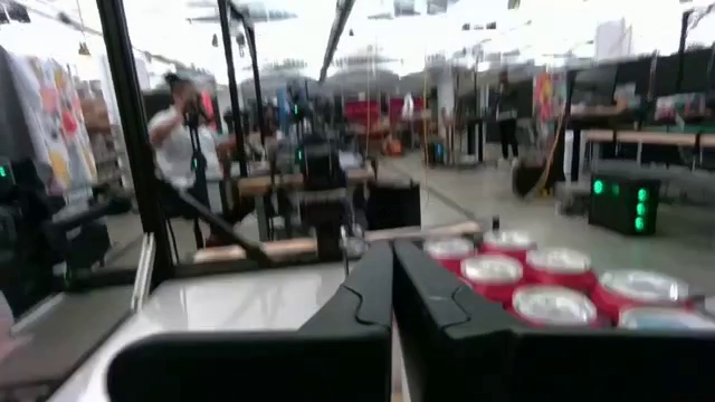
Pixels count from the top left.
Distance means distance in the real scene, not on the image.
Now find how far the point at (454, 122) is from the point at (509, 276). I get 4.77 m.
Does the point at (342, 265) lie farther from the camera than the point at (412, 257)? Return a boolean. True
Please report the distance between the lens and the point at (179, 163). Maybe 2.03 m.
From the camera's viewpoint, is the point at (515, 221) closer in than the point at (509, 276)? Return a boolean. False
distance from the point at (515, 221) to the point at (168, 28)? It's about 4.09 m.
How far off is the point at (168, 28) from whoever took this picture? Depth: 3.83 m.
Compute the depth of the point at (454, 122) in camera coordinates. Approximately 4.81 m.
